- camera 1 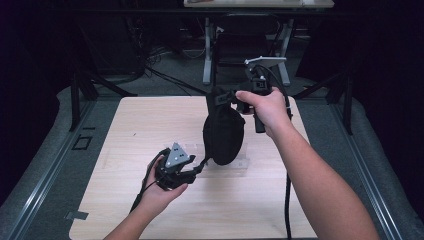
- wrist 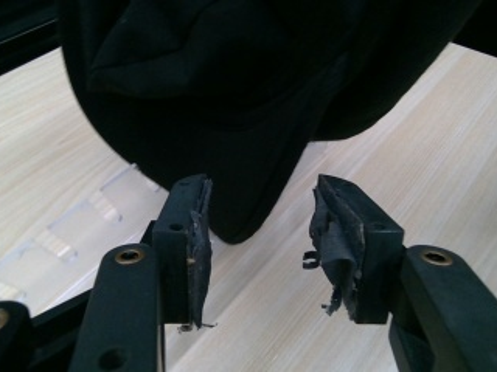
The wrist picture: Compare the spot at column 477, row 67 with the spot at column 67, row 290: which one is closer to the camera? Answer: The spot at column 67, row 290.
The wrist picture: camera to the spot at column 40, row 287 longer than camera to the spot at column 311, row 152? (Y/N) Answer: N.
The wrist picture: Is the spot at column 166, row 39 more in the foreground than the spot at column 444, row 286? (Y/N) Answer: N.
